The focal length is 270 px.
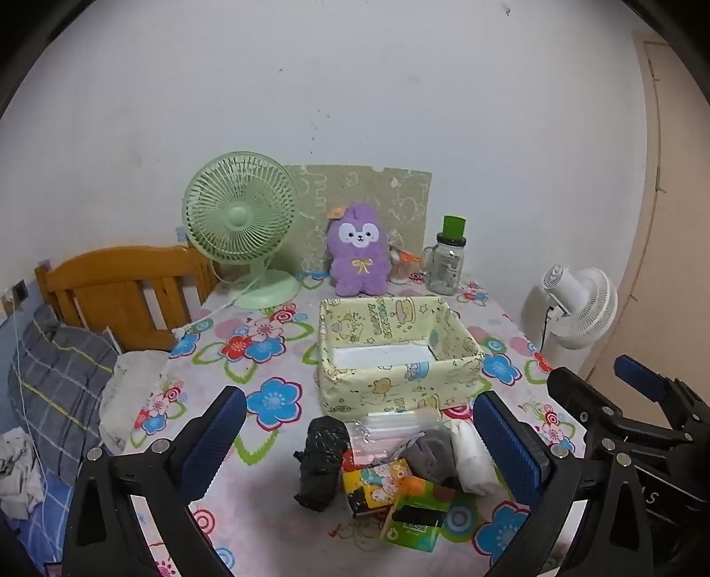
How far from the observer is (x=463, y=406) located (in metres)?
0.360

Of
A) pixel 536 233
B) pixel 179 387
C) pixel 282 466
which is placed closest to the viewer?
pixel 282 466

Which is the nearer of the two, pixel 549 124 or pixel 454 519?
pixel 454 519

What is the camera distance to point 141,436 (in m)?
0.260

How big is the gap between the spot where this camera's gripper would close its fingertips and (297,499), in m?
0.194

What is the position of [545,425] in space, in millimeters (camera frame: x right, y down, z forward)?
(281, 173, 312)

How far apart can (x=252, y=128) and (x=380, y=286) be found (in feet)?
1.651

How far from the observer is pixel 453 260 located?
0.602m

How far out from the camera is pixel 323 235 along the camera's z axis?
685 mm

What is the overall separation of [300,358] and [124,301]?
0.718 meters

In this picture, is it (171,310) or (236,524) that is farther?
(171,310)

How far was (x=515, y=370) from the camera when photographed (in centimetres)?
41.8

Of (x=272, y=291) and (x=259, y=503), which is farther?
(x=272, y=291)

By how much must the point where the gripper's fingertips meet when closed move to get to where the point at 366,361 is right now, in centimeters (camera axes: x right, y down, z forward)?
(1.3, 4.6, 29.4)

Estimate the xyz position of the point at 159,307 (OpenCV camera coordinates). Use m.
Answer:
(-0.620, -0.008, 0.691)

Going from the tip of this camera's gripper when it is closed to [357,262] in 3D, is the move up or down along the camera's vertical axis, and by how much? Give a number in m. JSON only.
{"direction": "up", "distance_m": 0.140}

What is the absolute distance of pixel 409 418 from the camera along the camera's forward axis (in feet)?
1.043

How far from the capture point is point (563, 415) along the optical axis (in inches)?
12.74

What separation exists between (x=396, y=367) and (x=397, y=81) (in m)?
0.651

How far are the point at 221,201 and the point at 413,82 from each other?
1.760 ft

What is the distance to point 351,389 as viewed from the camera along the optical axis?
11.45 inches

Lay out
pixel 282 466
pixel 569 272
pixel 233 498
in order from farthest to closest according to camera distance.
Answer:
pixel 569 272 > pixel 282 466 > pixel 233 498

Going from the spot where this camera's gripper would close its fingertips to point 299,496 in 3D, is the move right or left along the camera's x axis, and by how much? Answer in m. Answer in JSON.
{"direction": "left", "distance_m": 0.058}

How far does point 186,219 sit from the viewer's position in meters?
0.403

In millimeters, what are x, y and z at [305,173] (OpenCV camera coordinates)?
(-127, -333, 597)

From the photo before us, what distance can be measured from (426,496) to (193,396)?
0.342 meters

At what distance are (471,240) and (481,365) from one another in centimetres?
53.0
